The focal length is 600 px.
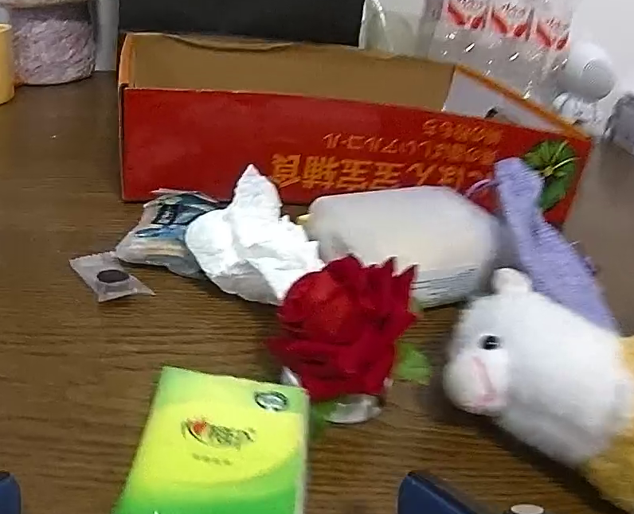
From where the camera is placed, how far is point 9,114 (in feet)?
1.590

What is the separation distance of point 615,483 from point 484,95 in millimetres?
431

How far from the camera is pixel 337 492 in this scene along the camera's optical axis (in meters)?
0.180

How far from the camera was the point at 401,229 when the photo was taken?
0.270m

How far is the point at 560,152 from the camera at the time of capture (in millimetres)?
396

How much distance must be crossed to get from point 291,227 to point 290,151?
0.093m

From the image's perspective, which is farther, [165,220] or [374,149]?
[374,149]

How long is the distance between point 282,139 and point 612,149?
60.5 cm

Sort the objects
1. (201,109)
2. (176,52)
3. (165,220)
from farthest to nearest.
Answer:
(176,52) > (201,109) > (165,220)

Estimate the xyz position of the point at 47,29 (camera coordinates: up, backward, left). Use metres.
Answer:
(0.253, -0.557, 0.275)

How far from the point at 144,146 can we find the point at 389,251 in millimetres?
154

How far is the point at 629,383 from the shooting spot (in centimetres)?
17.7

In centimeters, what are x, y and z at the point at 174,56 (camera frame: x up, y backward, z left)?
(18.5, -50.9, 12.3)

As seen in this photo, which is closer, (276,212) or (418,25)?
(276,212)

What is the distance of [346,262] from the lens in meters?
0.213

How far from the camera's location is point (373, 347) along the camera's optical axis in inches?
7.65

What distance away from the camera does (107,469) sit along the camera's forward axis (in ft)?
0.560

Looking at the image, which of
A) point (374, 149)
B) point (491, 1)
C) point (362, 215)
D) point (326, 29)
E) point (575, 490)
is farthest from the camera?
point (491, 1)

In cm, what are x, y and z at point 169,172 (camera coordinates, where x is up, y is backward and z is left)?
(5.0, -33.4, 8.4)

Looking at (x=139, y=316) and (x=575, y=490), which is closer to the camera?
(x=575, y=490)

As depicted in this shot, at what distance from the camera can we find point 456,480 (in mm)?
193

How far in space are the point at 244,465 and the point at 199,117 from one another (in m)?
0.216
